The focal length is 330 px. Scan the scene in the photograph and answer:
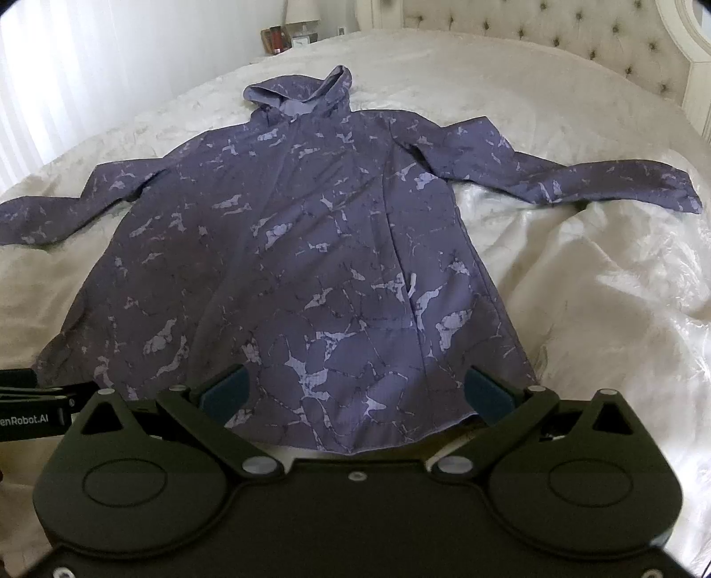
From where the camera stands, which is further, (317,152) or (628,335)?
(317,152)

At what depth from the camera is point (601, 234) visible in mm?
239

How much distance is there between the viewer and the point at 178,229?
348mm

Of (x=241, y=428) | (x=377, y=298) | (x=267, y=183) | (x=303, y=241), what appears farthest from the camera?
(x=267, y=183)

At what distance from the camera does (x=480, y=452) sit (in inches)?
2.37

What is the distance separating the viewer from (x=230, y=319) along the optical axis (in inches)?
10.15

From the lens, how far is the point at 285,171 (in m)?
0.43

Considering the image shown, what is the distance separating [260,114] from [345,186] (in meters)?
0.32

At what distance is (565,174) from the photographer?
14.22 inches

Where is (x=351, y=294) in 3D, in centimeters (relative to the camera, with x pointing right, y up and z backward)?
(-0.6, 0.2, -26.4)

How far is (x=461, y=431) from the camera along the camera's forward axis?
0.19m

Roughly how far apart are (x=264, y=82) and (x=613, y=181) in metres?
0.66

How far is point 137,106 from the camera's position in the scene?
112.6 centimetres

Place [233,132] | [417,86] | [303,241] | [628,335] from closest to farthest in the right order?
[628,335]
[303,241]
[233,132]
[417,86]

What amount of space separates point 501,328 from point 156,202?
0.45 meters

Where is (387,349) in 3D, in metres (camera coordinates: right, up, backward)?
(0.021, -0.038, -0.236)

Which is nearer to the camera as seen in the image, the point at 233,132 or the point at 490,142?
the point at 490,142

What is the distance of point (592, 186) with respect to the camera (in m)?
0.32

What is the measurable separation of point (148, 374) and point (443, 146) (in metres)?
0.42

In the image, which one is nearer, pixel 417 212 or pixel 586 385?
pixel 586 385

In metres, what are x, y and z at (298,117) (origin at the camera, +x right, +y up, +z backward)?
(-0.109, 0.328, -0.536)

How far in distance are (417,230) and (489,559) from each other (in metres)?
0.30

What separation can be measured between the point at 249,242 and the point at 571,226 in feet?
1.08
